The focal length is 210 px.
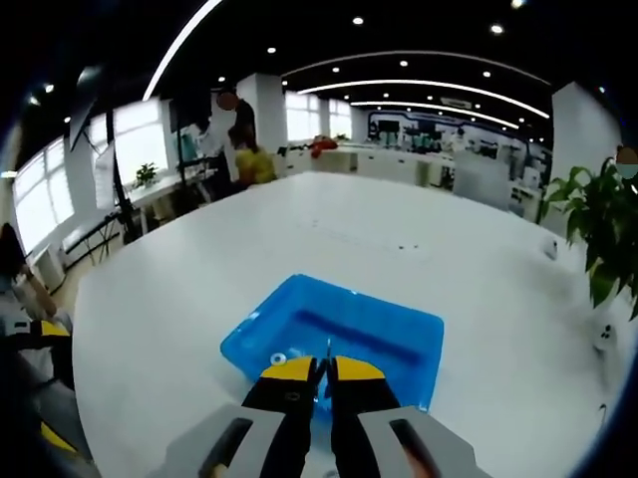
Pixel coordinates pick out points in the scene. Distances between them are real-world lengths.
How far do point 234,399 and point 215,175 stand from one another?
2.48 m

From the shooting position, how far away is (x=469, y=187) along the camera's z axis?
3.647 feet

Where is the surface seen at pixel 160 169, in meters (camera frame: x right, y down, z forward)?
(-3.108, -1.645, 2.955)

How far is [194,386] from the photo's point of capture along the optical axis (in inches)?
6.19

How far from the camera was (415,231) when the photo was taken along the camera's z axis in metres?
0.44

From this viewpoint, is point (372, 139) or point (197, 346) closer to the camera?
point (197, 346)

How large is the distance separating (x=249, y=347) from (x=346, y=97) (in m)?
6.70

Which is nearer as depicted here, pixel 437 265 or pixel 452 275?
pixel 452 275

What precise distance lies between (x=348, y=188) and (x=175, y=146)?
5.012 feet

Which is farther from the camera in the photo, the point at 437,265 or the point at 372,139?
the point at 372,139

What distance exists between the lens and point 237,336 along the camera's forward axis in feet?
0.54

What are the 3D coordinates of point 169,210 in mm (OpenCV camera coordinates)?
(-1974, -574, 2187)

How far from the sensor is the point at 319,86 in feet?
13.10

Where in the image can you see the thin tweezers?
(328, 351)

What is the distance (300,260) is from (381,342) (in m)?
0.20

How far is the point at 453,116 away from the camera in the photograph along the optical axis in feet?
12.34

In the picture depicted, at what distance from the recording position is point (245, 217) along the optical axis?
21.42 inches

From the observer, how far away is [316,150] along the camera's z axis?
275.0cm
